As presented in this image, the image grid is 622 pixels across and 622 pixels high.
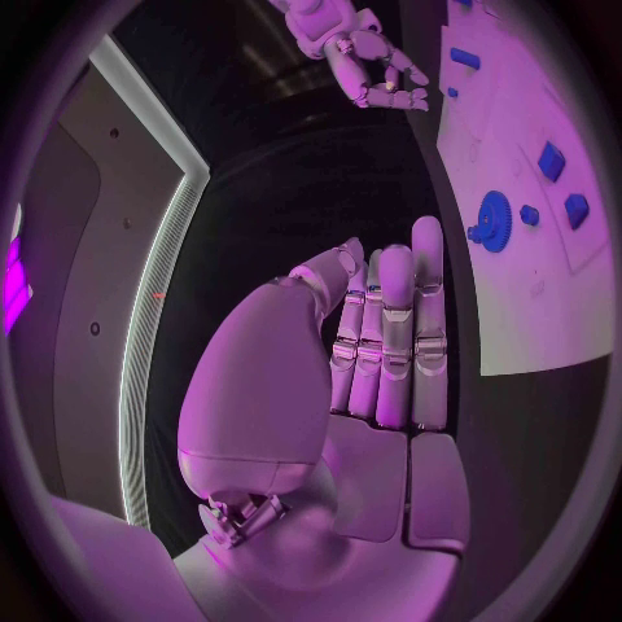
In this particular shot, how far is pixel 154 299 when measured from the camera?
1.010 metres

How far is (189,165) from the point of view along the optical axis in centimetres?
111.8

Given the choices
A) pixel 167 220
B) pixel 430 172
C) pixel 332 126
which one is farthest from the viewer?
pixel 167 220

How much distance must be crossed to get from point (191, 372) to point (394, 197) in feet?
3.799

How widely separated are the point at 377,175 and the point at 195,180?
1553 millimetres

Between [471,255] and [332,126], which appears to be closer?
[471,255]

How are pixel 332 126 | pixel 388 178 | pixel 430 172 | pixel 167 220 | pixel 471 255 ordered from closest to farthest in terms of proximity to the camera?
pixel 471 255
pixel 430 172
pixel 388 178
pixel 332 126
pixel 167 220

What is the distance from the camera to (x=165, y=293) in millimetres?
1080

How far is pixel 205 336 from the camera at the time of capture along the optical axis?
80.0 cm

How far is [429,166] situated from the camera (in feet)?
0.968

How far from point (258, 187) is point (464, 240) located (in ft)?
3.381

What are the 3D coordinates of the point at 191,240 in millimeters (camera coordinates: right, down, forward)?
(-935, -437, 1115)

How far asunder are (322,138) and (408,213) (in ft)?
2.104

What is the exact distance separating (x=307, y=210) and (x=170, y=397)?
1147 millimetres

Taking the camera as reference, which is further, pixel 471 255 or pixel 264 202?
pixel 264 202

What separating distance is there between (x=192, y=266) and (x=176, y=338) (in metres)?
0.395

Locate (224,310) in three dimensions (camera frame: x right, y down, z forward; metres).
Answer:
(-0.426, -0.007, 0.784)

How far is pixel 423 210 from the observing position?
53.8 centimetres

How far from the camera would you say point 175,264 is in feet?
3.721

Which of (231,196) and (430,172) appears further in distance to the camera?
(231,196)

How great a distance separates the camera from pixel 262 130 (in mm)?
940

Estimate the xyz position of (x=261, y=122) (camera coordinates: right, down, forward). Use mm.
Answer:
(-351, -1009, 885)

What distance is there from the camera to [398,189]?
0.592 meters
